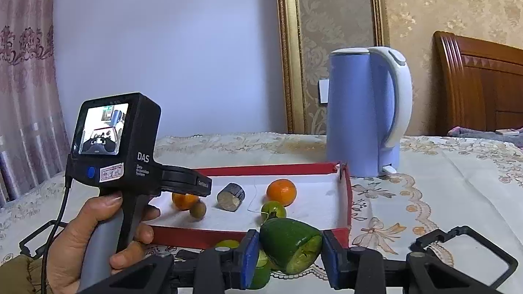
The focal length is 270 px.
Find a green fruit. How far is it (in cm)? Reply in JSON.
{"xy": [291, 243], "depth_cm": 12.8}
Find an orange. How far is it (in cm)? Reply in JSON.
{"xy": [281, 190], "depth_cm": 39.9}
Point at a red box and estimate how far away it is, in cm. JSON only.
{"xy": [322, 205], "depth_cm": 40.3}
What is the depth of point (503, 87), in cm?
90.3
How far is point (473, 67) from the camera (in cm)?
90.1
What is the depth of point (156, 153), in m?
0.73
